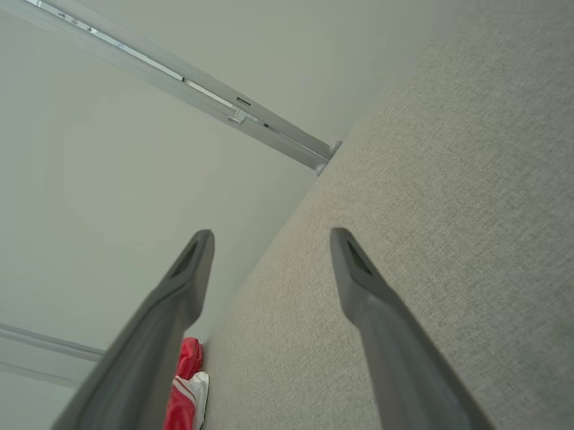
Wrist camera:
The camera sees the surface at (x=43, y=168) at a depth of 0.57 m.
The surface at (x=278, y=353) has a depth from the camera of 0.31 m.
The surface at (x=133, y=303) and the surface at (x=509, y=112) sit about 0.92 m from each other.
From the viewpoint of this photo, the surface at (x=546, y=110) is 0.18 m away.
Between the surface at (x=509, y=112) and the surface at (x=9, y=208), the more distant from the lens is the surface at (x=9, y=208).
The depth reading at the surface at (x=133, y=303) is 0.82 m.
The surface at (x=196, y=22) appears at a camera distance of 0.52 m.
